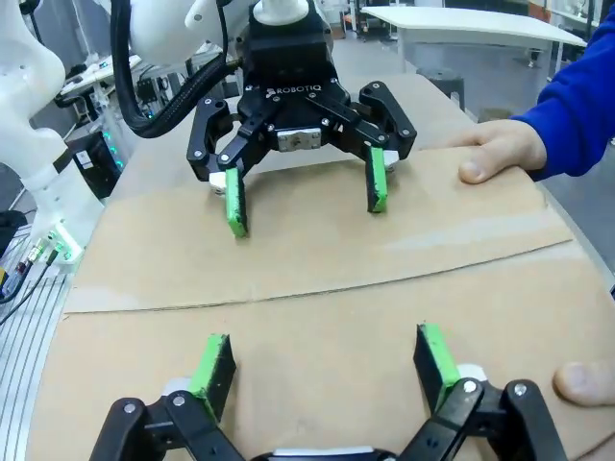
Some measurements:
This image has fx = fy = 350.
Prompt: Is pixel (26, 364) more in the foreground than pixel (218, 422)?
Response: No

Prompt: Is pixel (537, 155) more in the foreground than pixel (553, 356)?
Response: No

Prompt: Is pixel (287, 400) more in the foreground than pixel (345, 100)?
Response: Yes

Prompt: Q: distance between pixel (287, 400) and pixel (46, 103)?
Response: 25.6 inches

Prompt: What's the distance from my viewpoint to pixel (46, 103)?
Response: 18.4 inches

Prompt: Estimate how far pixel (26, 364) lies from pixel (345, 100) in the physical scene.
Response: 23.9 inches

